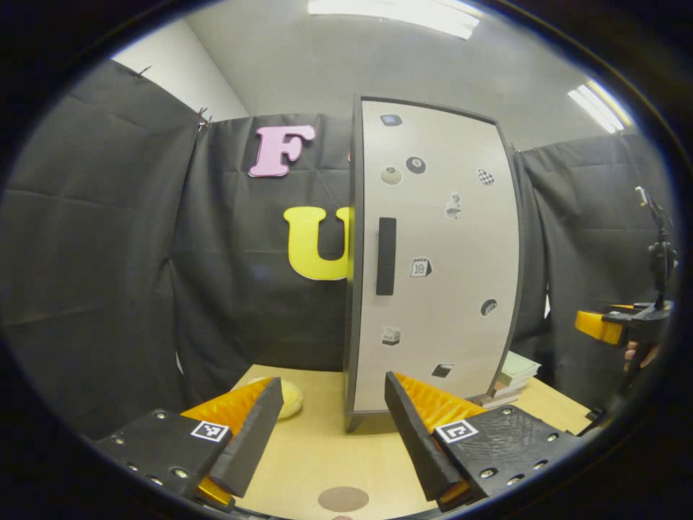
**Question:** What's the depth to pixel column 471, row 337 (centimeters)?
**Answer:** 44.1 centimeters

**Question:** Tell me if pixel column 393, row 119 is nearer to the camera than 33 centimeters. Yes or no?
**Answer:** No

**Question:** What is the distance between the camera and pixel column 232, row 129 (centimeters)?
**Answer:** 102.9 centimeters

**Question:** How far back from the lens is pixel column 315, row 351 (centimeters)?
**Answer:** 99.6 centimeters

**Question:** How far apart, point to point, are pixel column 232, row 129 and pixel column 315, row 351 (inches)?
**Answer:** 57.2 inches

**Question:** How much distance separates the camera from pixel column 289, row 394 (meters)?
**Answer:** 0.606 meters

